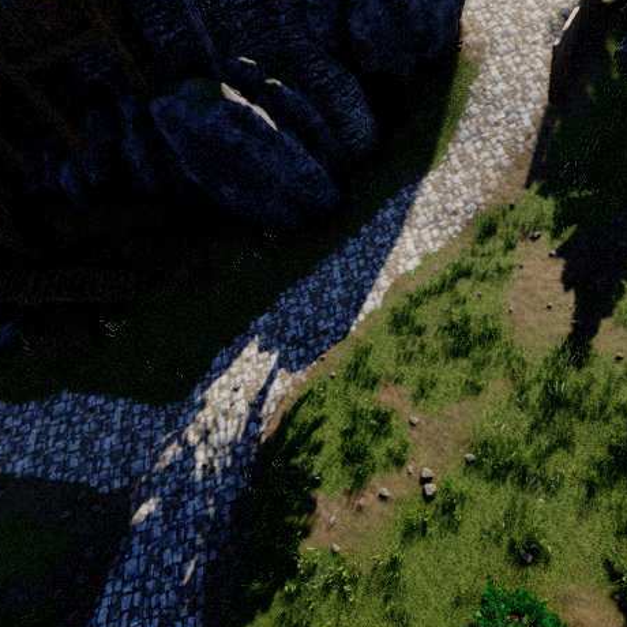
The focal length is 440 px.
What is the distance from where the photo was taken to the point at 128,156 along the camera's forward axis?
17.4 meters

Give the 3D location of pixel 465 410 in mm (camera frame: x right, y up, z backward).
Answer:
(4092, -2613, -11329)

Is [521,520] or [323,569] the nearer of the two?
[521,520]

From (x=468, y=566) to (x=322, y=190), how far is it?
1275 centimetres

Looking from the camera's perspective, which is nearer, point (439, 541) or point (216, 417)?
point (439, 541)

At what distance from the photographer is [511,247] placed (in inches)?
537

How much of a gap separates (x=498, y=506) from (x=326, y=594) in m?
4.51

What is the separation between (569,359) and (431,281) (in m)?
4.62

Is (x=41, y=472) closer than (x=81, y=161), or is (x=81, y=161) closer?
(x=41, y=472)

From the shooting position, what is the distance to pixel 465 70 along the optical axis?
1693cm

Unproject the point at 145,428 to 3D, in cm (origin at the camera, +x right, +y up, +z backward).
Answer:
(-536, -373, -1462)

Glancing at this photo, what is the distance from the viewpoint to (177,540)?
1221 centimetres

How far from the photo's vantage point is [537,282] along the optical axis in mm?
12644

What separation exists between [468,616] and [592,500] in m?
3.70

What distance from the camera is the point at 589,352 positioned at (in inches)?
429

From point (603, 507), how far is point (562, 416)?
2.16 metres

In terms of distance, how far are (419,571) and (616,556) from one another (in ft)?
13.4

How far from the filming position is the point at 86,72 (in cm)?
1638

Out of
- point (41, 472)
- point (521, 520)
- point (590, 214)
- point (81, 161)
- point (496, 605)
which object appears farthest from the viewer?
point (81, 161)

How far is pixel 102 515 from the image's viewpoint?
13.3 metres

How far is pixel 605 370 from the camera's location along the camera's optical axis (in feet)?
34.3

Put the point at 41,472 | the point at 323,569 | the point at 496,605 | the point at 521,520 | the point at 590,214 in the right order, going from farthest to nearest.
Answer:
the point at 41,472, the point at 590,214, the point at 323,569, the point at 521,520, the point at 496,605

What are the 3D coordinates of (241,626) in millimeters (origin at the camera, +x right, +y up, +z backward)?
(-1638, -7388, -10468)
